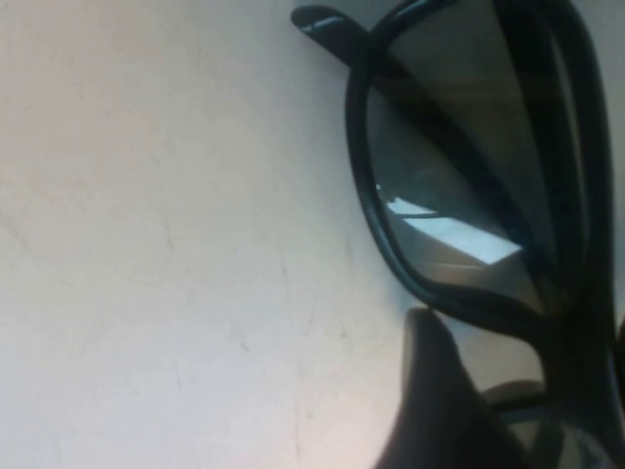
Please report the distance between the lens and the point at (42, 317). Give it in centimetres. 14.0
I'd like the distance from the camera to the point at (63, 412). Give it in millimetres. 147
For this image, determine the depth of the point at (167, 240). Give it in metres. 0.134
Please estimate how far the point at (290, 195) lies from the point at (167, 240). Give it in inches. 1.2
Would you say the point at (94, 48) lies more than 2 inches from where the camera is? Yes
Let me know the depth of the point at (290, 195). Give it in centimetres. 12.9
